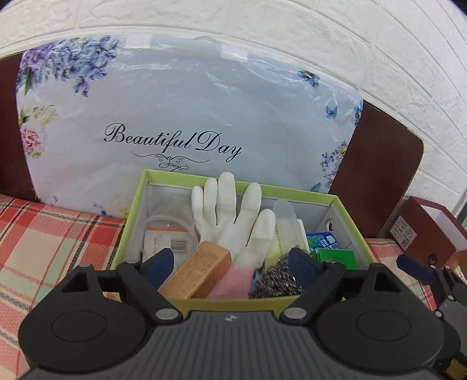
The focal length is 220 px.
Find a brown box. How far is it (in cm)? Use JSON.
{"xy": [195, 279], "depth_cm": 18.9}
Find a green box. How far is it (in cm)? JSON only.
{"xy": [315, 209], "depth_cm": 31.3}
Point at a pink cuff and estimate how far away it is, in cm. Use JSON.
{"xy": [234, 285], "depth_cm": 20.0}
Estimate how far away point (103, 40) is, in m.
0.164
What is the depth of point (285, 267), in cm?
19.1
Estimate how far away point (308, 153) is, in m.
0.275
